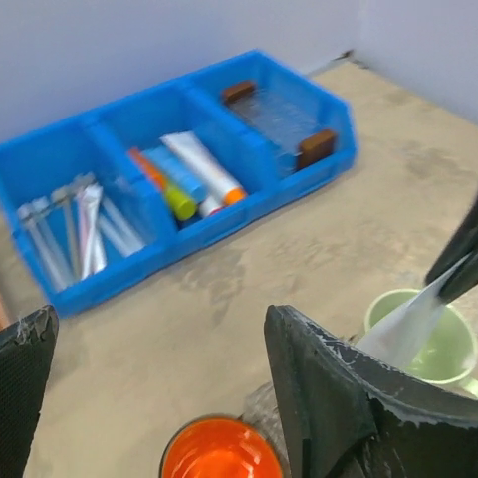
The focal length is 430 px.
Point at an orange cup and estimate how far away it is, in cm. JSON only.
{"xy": [219, 448], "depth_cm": 35.6}
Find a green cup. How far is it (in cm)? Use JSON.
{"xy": [445, 360], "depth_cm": 37.0}
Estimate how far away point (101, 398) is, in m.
0.447
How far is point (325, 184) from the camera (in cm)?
63.7
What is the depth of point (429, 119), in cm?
73.0
